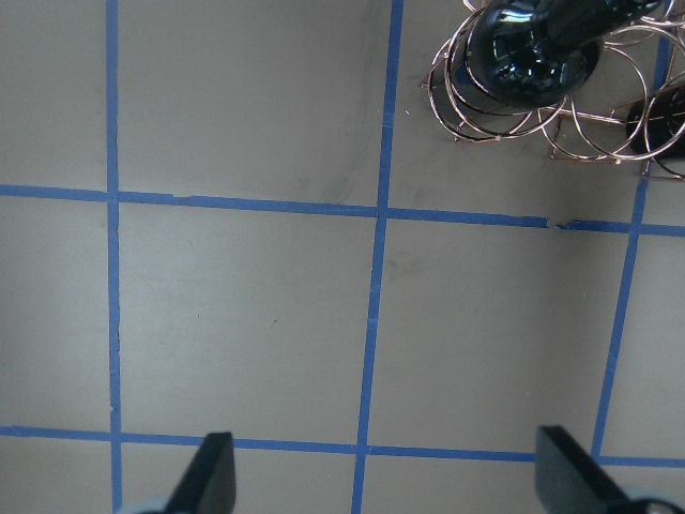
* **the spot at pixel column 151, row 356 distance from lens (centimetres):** 47.8
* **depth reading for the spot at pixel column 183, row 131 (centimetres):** 43.9
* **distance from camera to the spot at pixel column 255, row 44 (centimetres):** 42.7
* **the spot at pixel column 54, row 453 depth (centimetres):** 49.5
